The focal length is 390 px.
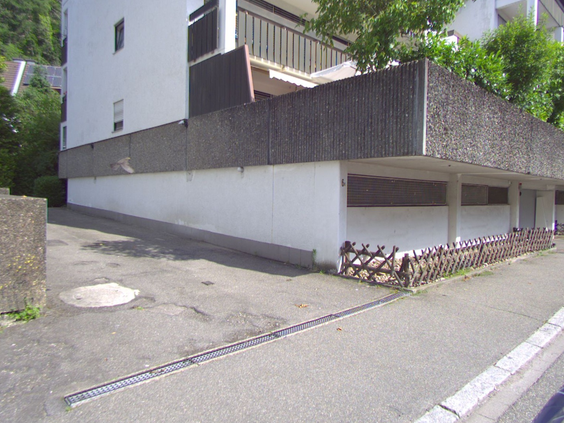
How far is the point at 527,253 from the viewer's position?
10291 millimetres

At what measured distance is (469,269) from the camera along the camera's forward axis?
7552 millimetres

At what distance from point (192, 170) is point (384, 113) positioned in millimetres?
5745

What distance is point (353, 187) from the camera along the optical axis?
7.55m

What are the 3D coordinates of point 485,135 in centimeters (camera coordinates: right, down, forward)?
(366, -132, 724)

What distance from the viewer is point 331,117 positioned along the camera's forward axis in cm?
677

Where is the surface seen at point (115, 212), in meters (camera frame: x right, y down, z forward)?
(-6.13, 0.04, 13.96)

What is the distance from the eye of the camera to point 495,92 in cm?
736

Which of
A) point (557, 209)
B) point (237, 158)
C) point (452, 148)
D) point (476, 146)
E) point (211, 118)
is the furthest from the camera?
point (557, 209)

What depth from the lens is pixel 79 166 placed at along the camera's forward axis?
1660 cm

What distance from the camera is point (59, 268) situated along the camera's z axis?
6.14m

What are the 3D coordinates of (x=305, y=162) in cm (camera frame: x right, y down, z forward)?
(43, -89, 738)

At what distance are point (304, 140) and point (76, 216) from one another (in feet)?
37.5

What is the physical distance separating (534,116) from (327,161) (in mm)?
5514

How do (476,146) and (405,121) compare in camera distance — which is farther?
(476,146)

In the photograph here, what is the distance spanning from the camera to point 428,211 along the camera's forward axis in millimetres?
9600

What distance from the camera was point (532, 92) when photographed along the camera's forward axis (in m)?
9.19

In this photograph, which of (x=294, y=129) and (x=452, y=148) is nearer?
(x=452, y=148)

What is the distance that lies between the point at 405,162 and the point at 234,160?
3.62 m

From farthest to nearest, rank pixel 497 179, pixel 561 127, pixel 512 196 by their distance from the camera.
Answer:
pixel 512 196
pixel 497 179
pixel 561 127

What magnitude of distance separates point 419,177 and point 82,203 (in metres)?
14.1

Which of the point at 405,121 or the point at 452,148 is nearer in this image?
the point at 405,121

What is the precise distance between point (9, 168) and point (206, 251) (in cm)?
1741
